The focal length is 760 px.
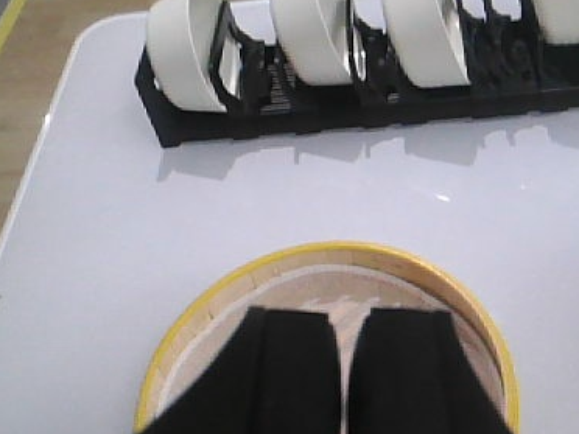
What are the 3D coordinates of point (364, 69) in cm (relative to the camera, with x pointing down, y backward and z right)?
(-13.1, -67.1, 6.7)

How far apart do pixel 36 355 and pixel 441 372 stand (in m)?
0.53

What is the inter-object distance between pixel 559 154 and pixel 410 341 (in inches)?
21.44

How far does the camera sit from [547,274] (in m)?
0.54

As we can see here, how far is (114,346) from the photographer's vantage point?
1.876ft

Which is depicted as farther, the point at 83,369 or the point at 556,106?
the point at 556,106

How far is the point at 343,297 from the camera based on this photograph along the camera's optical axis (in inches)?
20.62

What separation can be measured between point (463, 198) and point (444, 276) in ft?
0.46

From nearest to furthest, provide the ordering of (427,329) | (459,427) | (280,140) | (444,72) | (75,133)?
(459,427)
(427,329)
(444,72)
(280,140)
(75,133)

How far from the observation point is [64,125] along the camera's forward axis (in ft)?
2.45

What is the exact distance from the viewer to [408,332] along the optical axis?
108mm

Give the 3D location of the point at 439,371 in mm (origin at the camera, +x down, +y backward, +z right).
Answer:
(20, -99, 20)

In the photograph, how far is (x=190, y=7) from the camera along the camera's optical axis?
0.64 metres

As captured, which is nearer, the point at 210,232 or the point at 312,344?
the point at 312,344

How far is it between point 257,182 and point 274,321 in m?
0.54

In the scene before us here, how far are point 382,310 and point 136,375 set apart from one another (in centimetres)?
46.6

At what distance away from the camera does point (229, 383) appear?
9.4 centimetres

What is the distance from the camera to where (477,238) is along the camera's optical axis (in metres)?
0.57

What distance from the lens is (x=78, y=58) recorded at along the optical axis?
812 mm

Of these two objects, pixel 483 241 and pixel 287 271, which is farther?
pixel 483 241

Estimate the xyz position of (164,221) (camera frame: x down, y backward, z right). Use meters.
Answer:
(0.004, -0.642, -0.103)

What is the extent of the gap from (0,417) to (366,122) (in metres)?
0.36

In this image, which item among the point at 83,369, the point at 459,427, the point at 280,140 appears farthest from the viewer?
the point at 280,140
